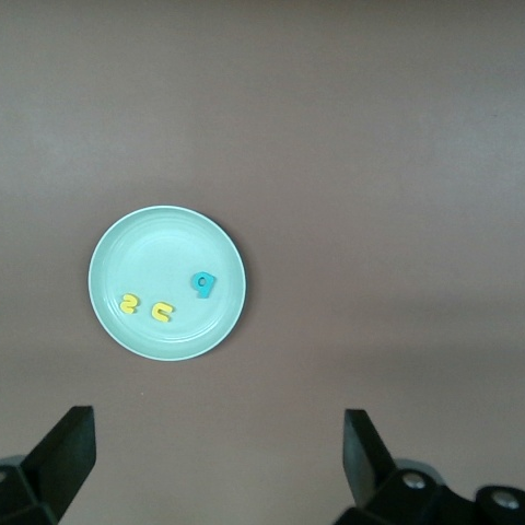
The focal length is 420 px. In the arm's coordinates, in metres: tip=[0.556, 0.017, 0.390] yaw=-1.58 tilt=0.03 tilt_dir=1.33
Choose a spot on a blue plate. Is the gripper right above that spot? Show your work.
Blue plate: at (162, 254)
Where the gripper would land: (249, 277)
Error right in the picture ≈ -0.111 m
Error up in the picture ≈ 0.032 m
Picture right, in the arm's axes = (cos(yaw), sin(yaw)) = (cos(-1.58), sin(-1.58)) = (-0.009, -1.000)
Picture up, in the arm's axes = (-sin(yaw), cos(yaw)) = (1.000, -0.009)
Move = error right * picture right + error up * picture up = -0.111 * (-0.009, -1.000) + 0.032 * (1.000, -0.009) = (0.033, 0.111) m
New position = tip + move = (0.556, 0.017) + (0.033, 0.111) = (0.589, 0.128) m
Distance to move = sqrt(0.033^2 + 0.111^2) = 0.116 m
Lined up (within 0.02 m)? 0.116 >= 0.02, so no
